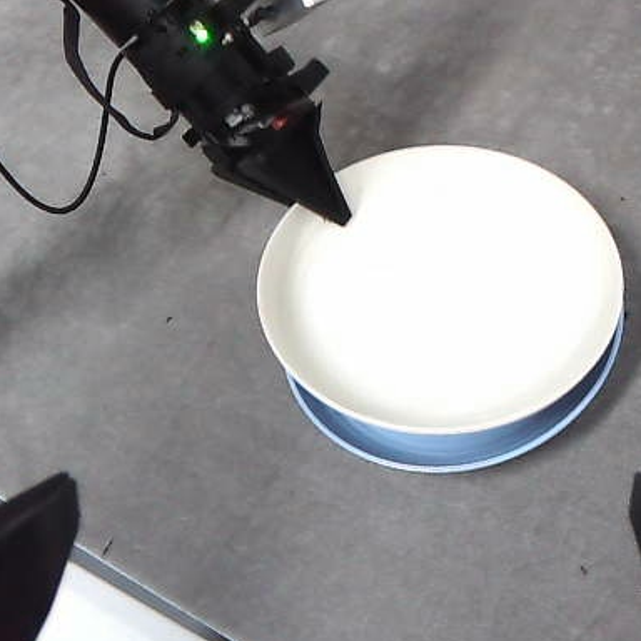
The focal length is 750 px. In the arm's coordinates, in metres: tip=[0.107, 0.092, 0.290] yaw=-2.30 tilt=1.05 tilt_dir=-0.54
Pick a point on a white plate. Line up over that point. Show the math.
White plate: at (446, 312)
Spot straight below the gripper: below the image
Error right in the image: about -0.022 m
Error up in the image: about 0.217 m
Image right, in the arm's axes = (cos(yaw), sin(yaw)) = (cos(-2.30), sin(-2.30)) = (-0.666, -0.746)
Image up, in the arm's axes = (-sin(yaw), cos(yaw)) = (0.746, -0.666)
Move = error right * image right + error up * image up = -0.022 * (-0.666, -0.746) + 0.217 * (0.746, -0.666) = (0.177, -0.128) m
Target = tip + move = (0.107, 0.092) + (0.177, -0.128) = (0.284, -0.036) m
Length of the move = sqrt(0.177^2 + (-0.128)^2) = 0.218 m
Lined up to begin with (within 0.02 m)? 0.218 >= 0.02, so no
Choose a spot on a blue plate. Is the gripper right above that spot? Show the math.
Blue plate: at (394, 449)
Spot straight below the gripper: below the image
Error right in the image: about -0.057 m
Error up in the image: about 0.136 m
Image right, in the arm's axes = (cos(yaw), sin(yaw)) = (cos(-2.30), sin(-2.30)) = (-0.666, -0.746)
Image up, in the arm's axes = (-sin(yaw), cos(yaw)) = (0.746, -0.666)
Move = error right * image right + error up * image up = -0.057 * (-0.666, -0.746) + 0.136 * (0.746, -0.666) = (0.139, -0.048) m
Target = tip + move = (0.107, 0.092) + (0.139, -0.048) = (0.246, 0.044) m
Length of the move = sqrt(0.139^2 + (-0.048)^2) = 0.147 m
Lined up (within 0.02 m)? 0.147 >= 0.02, so no
